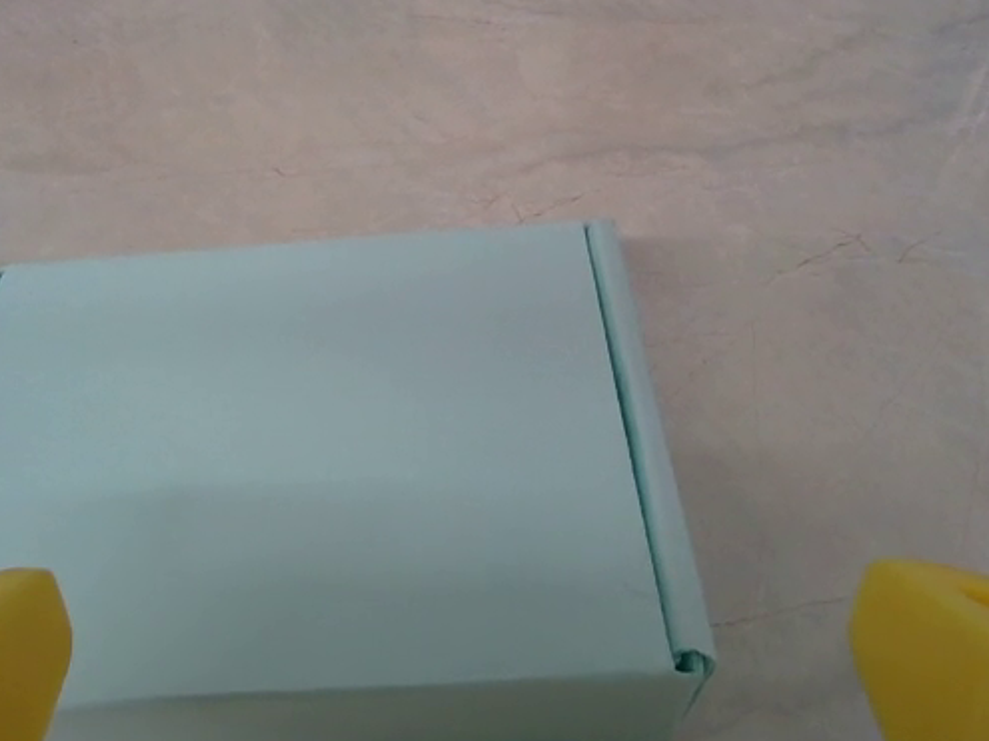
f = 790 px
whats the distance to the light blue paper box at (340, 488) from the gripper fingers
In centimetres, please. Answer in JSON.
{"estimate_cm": 5.3}
